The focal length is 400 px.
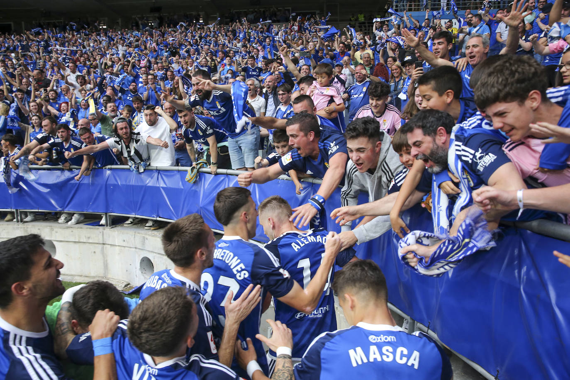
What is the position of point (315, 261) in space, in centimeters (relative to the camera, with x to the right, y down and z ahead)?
(24, 58, 323)

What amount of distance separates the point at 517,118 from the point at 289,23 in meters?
28.6

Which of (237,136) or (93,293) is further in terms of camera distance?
(237,136)

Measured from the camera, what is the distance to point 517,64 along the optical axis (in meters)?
2.19

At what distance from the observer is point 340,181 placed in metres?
4.27

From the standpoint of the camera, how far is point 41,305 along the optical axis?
8.04 feet

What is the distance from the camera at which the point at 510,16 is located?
412cm

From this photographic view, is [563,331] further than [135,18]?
No

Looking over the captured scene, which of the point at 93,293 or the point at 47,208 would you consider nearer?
the point at 93,293

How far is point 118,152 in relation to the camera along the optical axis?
8383 millimetres

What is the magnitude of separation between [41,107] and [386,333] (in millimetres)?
15914

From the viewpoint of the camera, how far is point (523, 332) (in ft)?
8.21

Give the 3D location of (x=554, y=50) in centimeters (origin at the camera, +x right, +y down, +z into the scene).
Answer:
(417, -216, 626)

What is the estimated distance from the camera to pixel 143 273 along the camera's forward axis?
8.52 m

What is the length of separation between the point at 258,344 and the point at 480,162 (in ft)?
6.41

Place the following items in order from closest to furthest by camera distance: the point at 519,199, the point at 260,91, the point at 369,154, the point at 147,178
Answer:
the point at 519,199
the point at 369,154
the point at 147,178
the point at 260,91

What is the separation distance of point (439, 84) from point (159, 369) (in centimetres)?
287

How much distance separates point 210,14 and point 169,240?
4031 cm

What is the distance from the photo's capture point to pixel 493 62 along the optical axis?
3023 mm

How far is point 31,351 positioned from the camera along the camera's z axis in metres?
2.25

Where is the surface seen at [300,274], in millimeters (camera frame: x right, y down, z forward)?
(126, 664, 3193)

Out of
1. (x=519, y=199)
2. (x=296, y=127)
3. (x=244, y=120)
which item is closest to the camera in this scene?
(x=519, y=199)

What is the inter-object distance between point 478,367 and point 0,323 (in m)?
3.09
